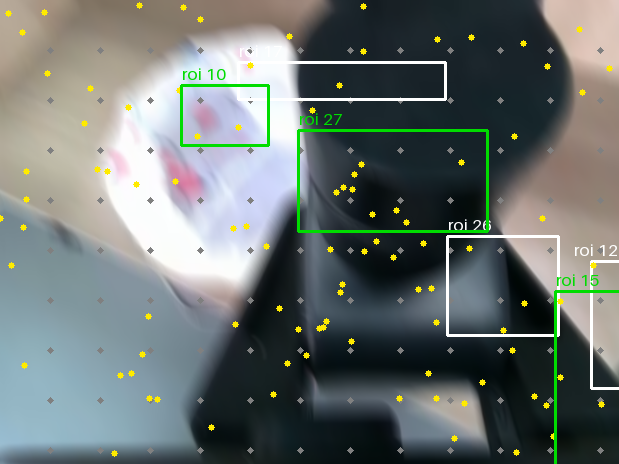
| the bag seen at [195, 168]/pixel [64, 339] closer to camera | The bag seen at [195, 168]. |
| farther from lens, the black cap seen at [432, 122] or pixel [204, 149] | Pixel [204, 149]. |
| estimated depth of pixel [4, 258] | 136 cm. |
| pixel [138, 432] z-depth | 113 cm. |
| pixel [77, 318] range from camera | 126 cm. |
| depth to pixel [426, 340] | 8 cm. |
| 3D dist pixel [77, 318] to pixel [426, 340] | 139 cm. |
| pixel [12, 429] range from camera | 118 cm. |
